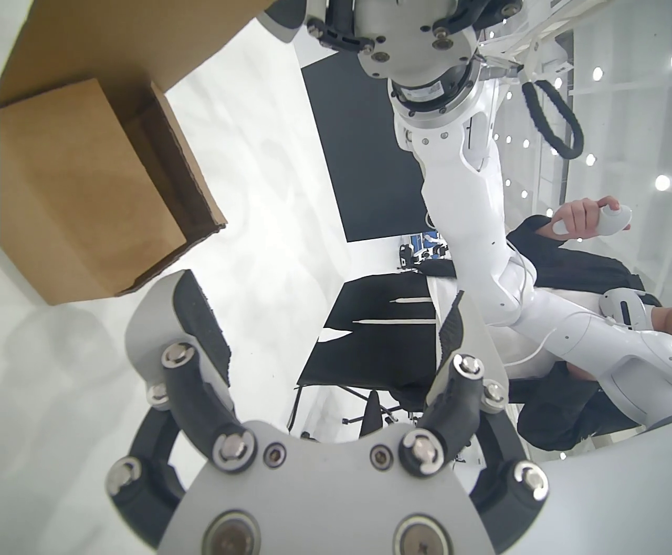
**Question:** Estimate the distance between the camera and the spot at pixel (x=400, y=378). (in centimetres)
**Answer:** About 65.2 centimeters

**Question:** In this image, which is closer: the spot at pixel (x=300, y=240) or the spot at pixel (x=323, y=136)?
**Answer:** The spot at pixel (x=300, y=240)

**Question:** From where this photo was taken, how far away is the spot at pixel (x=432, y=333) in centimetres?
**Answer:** About 65.1 centimeters

